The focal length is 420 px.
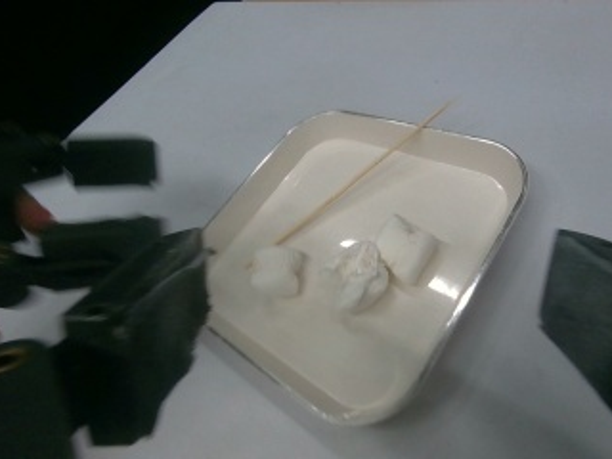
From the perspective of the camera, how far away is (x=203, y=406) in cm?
20.2

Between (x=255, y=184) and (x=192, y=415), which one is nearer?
(x=192, y=415)

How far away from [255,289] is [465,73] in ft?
0.629

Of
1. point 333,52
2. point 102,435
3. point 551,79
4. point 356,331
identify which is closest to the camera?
point 102,435

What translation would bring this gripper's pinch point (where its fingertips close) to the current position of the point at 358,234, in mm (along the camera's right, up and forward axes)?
(12, 4, 110)

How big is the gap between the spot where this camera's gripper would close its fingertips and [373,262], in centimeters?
8.0

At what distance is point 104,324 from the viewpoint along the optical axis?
6.5cm

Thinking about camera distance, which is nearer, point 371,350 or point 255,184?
point 371,350

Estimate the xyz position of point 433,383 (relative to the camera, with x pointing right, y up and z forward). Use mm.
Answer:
(52, -63, 166)

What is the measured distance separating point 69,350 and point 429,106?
246mm

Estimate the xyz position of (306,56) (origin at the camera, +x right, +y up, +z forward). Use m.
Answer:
(0.001, 0.148, 0.356)

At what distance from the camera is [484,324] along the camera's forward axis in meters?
0.170

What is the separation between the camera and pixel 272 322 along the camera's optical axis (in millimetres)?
211

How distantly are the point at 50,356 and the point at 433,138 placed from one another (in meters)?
0.203

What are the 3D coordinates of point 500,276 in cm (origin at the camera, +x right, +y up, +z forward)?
(8.6, -2.1, 17.9)

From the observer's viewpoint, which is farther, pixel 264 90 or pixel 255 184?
pixel 264 90

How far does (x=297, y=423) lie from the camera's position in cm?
17.9

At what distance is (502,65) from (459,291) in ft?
0.531

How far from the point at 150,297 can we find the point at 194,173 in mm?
259

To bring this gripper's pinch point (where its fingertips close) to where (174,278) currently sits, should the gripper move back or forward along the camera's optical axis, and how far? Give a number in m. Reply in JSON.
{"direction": "back", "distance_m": 0.031}

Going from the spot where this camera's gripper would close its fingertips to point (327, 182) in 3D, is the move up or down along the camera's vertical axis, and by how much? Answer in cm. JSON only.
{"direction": "up", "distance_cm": 3.5}

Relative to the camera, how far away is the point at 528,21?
269 mm

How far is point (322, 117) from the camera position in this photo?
26.7 cm

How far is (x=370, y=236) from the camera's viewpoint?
218 mm

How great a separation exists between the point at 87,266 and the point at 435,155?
0.176 meters

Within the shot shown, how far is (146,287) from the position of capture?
74 millimetres

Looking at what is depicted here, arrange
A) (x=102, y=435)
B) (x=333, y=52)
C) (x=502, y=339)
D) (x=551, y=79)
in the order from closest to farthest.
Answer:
(x=102, y=435), (x=502, y=339), (x=551, y=79), (x=333, y=52)
